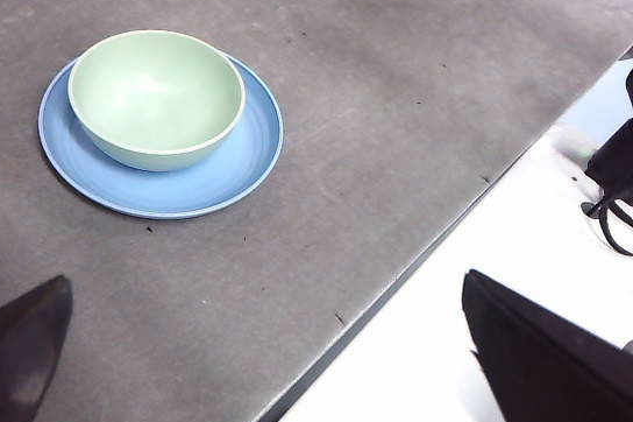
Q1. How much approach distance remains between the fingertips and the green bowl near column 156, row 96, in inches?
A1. 14.6 in more.

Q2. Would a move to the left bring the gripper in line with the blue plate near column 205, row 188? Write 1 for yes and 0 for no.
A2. 1

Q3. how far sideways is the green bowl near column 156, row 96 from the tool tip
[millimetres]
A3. 105 mm left, roughly.

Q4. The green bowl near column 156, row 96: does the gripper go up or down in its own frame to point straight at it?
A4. Shift down.

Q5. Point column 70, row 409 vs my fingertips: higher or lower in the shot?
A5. Point column 70, row 409 is lower in the shot.

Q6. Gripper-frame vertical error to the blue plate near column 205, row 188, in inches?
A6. Go 4.0 in down.

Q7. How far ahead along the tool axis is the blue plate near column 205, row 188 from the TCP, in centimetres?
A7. 29.2 cm forward.

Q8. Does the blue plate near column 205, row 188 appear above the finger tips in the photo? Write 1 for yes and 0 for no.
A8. 1.

